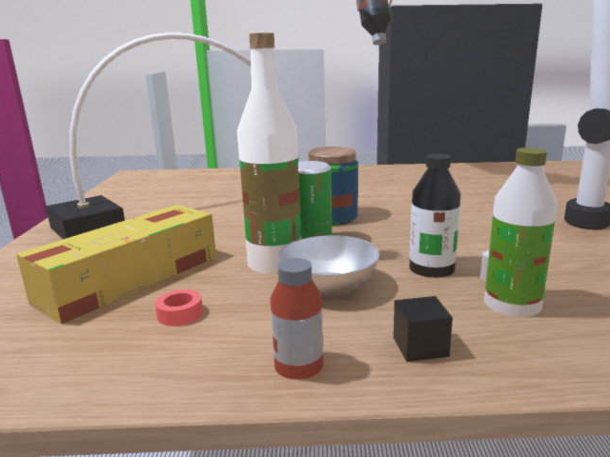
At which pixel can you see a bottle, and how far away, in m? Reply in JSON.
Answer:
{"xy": [268, 163], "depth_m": 0.619}

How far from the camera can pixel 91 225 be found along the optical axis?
81.4 cm

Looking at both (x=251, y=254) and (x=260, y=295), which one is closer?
(x=260, y=295)

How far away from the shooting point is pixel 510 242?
0.52 m

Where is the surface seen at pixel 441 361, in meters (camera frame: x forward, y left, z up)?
(0.473, -0.132, -0.128)

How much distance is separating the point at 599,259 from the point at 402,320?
37.6 centimetres

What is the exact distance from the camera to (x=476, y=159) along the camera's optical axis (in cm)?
201.7

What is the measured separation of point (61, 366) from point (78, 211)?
1.259 feet

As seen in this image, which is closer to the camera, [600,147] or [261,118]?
[261,118]

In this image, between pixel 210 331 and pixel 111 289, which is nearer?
pixel 210 331

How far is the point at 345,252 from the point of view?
66.4cm

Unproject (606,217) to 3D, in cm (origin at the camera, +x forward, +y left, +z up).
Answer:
(77.0, -48.2, 1.8)

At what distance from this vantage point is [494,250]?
0.54 m

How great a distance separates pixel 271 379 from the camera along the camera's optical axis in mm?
460

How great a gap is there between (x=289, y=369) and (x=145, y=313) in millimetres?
214

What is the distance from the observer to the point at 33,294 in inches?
23.42

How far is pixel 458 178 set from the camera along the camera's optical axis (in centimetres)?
110.1

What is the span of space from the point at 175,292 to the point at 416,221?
1.007ft
